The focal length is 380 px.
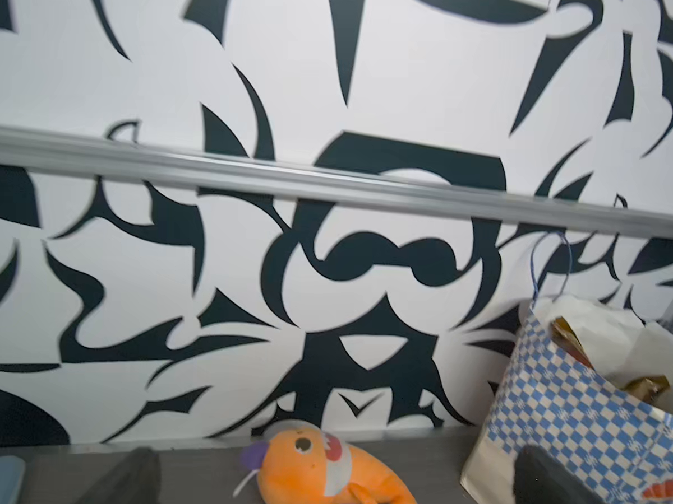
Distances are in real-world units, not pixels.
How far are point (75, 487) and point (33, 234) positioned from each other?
1.015 feet

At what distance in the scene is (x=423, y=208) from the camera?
0.502m

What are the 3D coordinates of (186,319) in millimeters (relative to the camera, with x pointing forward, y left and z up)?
(514, 208, -88)

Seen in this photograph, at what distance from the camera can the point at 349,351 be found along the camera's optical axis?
1.978ft

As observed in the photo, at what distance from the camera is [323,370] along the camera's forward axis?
606mm

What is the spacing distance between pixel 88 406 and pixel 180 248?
0.271 m

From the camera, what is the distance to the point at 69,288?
0.460 meters

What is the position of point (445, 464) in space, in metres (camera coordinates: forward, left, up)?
(0.622, -0.179, -0.332)

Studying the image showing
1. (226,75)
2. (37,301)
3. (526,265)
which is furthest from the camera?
(526,265)

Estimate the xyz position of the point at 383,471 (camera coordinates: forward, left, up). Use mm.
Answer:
(525, -65, -290)

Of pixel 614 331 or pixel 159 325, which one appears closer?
pixel 159 325

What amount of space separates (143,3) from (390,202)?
32.9 cm

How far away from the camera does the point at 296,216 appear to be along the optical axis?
0.494 meters

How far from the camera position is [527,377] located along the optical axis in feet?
1.640

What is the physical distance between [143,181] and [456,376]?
58.4cm

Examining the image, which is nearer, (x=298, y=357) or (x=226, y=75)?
(x=226, y=75)

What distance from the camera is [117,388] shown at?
530 millimetres

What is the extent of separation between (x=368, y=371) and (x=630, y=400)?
343 mm

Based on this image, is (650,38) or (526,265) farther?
(526,265)

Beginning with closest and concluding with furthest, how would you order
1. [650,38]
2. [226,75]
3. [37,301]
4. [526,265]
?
1. [226,75]
2. [37,301]
3. [650,38]
4. [526,265]

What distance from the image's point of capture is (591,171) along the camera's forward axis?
1.849ft

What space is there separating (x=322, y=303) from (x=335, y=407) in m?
0.199

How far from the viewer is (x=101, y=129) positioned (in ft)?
1.283
